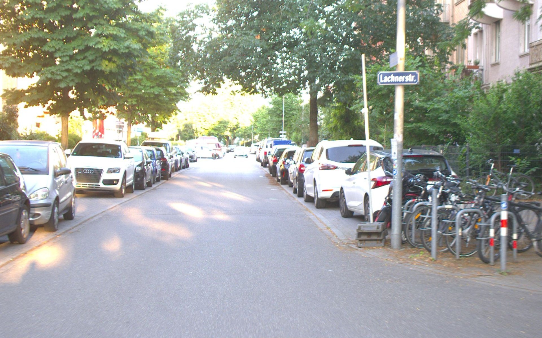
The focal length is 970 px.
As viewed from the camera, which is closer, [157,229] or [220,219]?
[157,229]

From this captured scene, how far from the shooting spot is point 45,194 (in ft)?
55.0

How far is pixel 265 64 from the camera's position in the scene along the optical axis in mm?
38642

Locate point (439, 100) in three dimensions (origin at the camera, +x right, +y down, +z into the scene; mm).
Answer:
(5902, -2243, 33573)

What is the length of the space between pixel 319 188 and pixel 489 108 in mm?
7100

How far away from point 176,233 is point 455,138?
17044 mm

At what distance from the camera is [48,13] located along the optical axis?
1191 inches

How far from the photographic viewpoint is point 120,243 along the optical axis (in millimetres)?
15259

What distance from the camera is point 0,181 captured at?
14.9 m

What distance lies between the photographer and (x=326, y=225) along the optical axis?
18907 millimetres

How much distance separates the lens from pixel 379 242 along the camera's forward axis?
14.9 meters

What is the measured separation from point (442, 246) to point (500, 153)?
14231 mm

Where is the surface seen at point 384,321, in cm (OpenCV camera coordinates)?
(105, 141, 880)

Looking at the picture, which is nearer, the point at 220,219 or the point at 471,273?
the point at 471,273

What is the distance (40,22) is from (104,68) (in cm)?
267

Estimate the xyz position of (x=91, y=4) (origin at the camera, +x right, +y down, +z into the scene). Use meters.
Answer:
(-5.45, -4.91, 29.59)

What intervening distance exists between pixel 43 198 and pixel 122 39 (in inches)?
554

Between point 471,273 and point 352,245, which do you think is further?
point 352,245

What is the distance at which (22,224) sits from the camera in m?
14.2

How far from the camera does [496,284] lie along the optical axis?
11.4m

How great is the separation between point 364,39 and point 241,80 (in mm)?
5317

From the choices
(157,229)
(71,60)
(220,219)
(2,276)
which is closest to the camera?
(2,276)

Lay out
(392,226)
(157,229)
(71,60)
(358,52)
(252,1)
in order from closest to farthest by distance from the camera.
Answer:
(392,226), (157,229), (71,60), (358,52), (252,1)
